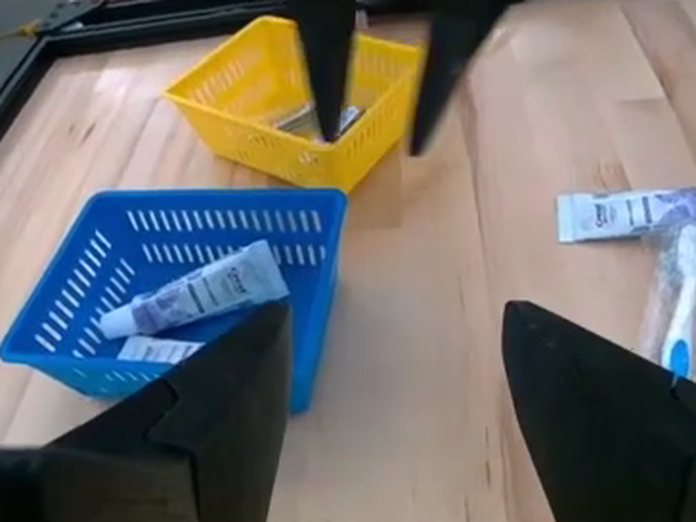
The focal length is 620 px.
Operator: Would pulling the white tube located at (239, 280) to the left bring it closer to the centre of the photo?
A: yes
B: no
Robot: B
Operator: Of the gripper's left or right sides in the wrist camera view, which one lacks the white tube?
A: right
B: left
Robot: A
Operator: Would swinging the camera right bring the blue bin located at (146, 236) closer to the middle of the image?
A: yes
B: no
Robot: B
